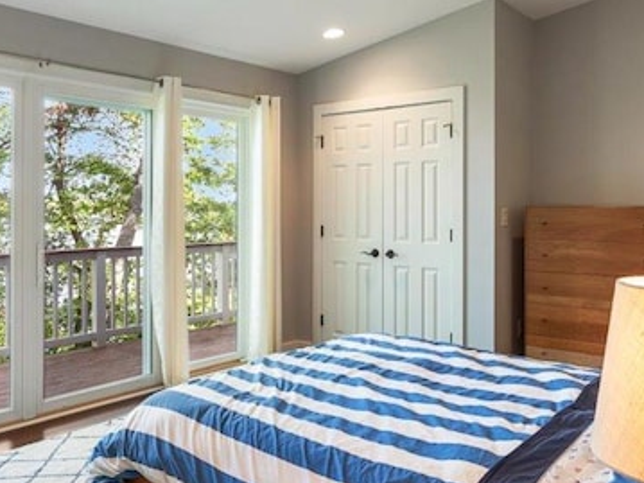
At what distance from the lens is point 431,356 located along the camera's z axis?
8.70 feet

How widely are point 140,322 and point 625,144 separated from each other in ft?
11.3

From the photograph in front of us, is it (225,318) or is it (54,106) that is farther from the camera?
(225,318)

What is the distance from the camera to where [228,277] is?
4.88 m

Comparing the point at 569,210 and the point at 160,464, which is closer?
the point at 160,464

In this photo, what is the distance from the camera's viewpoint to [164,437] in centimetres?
205

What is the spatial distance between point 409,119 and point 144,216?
6.30ft

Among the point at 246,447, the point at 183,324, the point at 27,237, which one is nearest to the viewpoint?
the point at 246,447

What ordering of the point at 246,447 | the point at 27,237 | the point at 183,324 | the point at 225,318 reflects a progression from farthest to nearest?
the point at 225,318, the point at 183,324, the point at 27,237, the point at 246,447

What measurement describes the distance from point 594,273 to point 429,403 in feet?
7.02

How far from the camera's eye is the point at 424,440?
1.75 m

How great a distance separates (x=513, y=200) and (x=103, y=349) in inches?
115

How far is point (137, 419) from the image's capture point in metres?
2.19

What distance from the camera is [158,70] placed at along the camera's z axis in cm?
405

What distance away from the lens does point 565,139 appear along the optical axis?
4250 millimetres

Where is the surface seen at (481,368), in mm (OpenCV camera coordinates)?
(626, 493, 2466)

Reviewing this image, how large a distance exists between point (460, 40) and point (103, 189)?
8.18 feet

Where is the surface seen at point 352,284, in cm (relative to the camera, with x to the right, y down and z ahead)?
(23, 32, 476)

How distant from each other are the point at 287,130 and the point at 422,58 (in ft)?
4.19

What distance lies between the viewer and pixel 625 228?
12.0 ft

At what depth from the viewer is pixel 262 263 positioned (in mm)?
4621

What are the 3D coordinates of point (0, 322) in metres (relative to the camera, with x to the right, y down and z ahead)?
(-1.87, 0.46, 3.72)

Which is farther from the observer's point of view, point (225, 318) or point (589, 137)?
point (225, 318)
